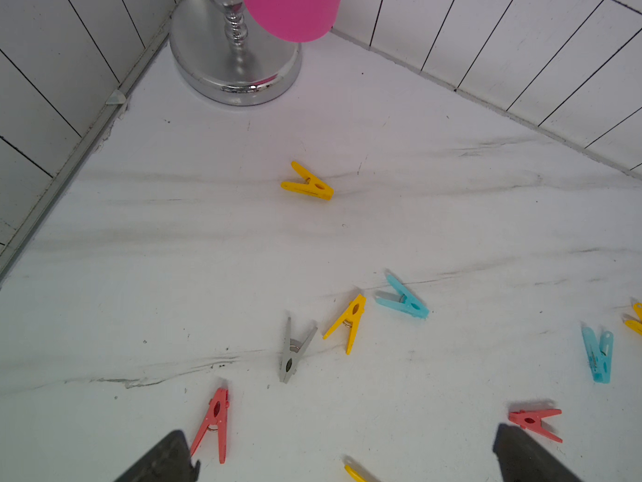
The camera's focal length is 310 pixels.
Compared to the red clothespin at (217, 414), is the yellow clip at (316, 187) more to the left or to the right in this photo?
right
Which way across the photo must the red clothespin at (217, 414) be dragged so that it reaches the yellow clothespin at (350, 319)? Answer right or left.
right
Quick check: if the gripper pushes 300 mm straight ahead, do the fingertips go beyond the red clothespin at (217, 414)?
Yes.
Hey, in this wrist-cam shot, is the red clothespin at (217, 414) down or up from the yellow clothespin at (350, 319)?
down
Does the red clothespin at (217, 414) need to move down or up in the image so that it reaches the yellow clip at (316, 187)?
up
